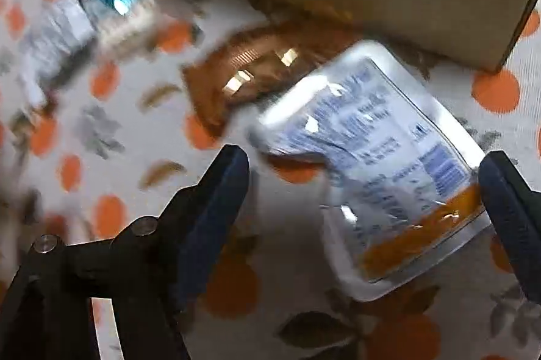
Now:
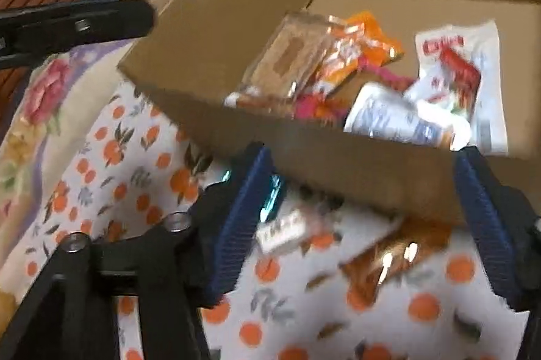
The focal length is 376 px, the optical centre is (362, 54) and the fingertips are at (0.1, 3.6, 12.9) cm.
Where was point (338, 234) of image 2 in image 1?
[196, 30]
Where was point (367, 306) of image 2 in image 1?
[212, 141]
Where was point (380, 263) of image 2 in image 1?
[234, 69]
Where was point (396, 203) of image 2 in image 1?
out of view
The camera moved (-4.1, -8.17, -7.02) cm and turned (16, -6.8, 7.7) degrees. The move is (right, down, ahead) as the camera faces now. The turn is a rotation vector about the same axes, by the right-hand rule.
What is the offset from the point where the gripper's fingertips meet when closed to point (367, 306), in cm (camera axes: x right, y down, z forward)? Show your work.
Match in image 1: (212, 141)
Lens distortion: too large to triangulate
Depth: about 20.4 cm
Right of the camera: about 0.3 cm
Down from the camera: about 16.4 cm
From the fingertips = (right, down, depth) - fingertips = (0.3, 16.4, 20.4) - (0.1, 3.6, 12.9) = (0.2, 12.8, 7.5) cm
Would closing now pinch that exact spot? no
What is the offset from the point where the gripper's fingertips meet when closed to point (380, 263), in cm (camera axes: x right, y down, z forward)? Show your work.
Match in image 1: (234, 69)
Lens distortion: large, but it has little effect on this depth
With the camera's turn undone = (234, 69) rotated by (-16, 6.8, -7.7) degrees = (287, 191)
Shift in x = 287 - 380 = -93 px
Pixels from centre = 287 - 362 = -75 px
Depth = (focal length * move right - pixels from centre * move ahead) / shift = (376 * (-4.1) - (-75) * (-7.02)) / (-93) = (-1541.6 - 526.5) / (-93) = -2068.1 / (-93) = 22.2 cm
Right of the camera: about 1.2 cm
Down from the camera: about 13.9 cm
From the fingertips = (right, down, depth) - fingertips = (1.2, 13.9, 22.2) - (0.1, 3.6, 12.9) = (1.1, 10.3, 9.3) cm
Would closing now pinch that exact spot? no
